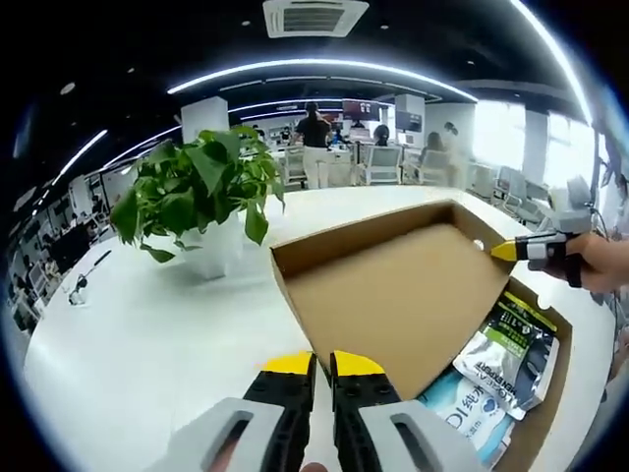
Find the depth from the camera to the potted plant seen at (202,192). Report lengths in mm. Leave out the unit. 262
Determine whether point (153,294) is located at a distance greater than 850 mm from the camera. No.
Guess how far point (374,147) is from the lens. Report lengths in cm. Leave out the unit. 214.9
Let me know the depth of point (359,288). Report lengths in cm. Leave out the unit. 19.8
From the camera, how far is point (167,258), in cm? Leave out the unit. 36.8
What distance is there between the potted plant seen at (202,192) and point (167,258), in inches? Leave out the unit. 8.8
